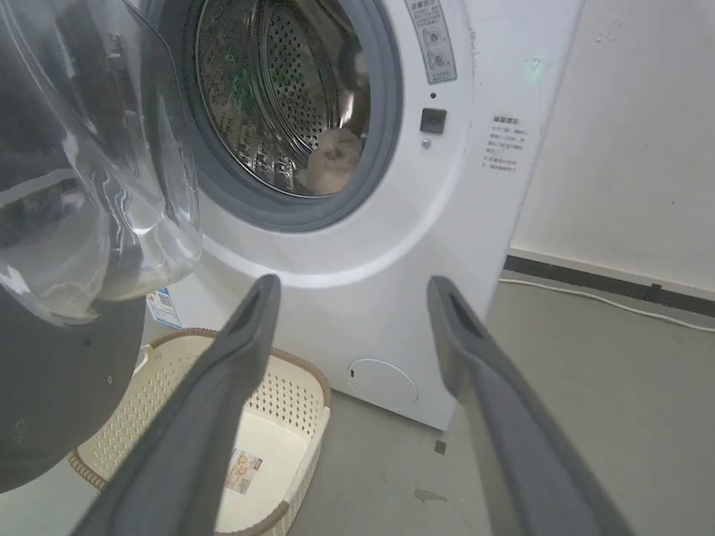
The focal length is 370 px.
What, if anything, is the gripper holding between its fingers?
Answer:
Nothing.
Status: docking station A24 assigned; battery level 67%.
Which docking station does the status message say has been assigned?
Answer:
The assigned docking station is A24.
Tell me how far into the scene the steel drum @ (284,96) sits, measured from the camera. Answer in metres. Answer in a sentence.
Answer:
The depth is 0.783m.
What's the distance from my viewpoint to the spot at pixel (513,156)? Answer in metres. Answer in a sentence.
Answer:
The camera is 0.323m from the spot at pixel (513,156).
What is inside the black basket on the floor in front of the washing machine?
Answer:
The basket is cream, not black.
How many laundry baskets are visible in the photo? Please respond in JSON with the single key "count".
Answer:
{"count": 1}
